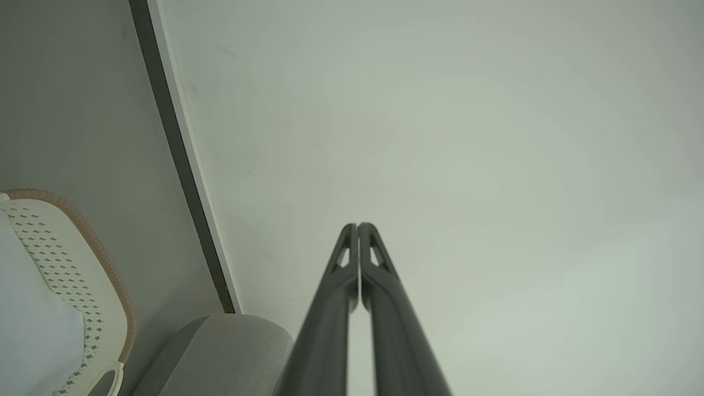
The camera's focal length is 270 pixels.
real distance the spot at pixel column 435, row 308 to the spot at pixel column 432, row 92 = 69.2 cm
the spot at pixel column 301, row 49 distance to camera = 56.1 cm
camera range gap the spot at pixel column 435, row 308 over the spot at pixel column 143, row 373 = 31.5 cm
d(the spot at pixel column 301, row 49, the spot at pixel column 138, row 84) = 37.1 cm
the spot at pixel column 432, row 92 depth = 59.3 cm
